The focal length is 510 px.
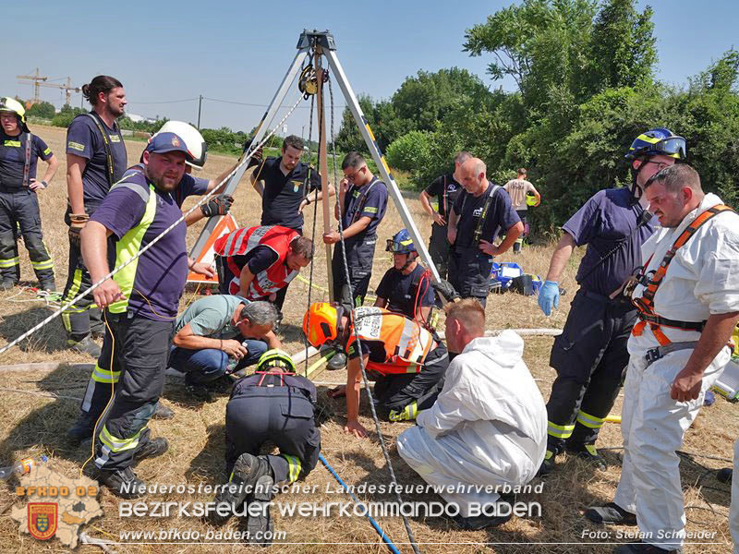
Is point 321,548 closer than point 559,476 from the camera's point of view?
Yes

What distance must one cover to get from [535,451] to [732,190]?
11.2 meters

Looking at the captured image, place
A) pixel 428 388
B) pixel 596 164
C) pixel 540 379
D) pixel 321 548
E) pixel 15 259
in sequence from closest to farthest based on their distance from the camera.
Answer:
pixel 321 548
pixel 428 388
pixel 540 379
pixel 15 259
pixel 596 164

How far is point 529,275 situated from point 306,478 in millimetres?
6274

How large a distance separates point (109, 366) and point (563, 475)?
132 inches

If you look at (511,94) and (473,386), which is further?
(511,94)

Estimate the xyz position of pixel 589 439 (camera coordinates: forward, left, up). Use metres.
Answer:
(4.09, -1.77, -1.31)

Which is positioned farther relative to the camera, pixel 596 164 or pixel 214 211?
pixel 596 164

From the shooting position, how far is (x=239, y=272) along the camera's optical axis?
5344 mm

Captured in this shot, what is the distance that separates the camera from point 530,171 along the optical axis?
16.8 meters

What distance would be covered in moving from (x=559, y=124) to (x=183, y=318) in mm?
14706

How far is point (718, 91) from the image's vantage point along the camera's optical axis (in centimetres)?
1222

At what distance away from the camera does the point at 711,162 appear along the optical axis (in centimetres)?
1154

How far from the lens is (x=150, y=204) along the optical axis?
10.0 ft

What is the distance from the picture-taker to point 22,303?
20.2ft

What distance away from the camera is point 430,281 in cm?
500

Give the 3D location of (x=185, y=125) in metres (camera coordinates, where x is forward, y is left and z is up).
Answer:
(3.30, 1.19, 0.98)

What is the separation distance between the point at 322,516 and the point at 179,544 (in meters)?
0.84

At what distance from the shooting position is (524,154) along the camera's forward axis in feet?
59.9

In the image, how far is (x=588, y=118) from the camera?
551 inches

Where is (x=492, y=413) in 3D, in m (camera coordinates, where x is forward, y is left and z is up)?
(2.97, -0.72, -0.79)

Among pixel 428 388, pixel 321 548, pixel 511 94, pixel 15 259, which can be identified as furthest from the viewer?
pixel 511 94

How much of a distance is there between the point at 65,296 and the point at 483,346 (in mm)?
4101
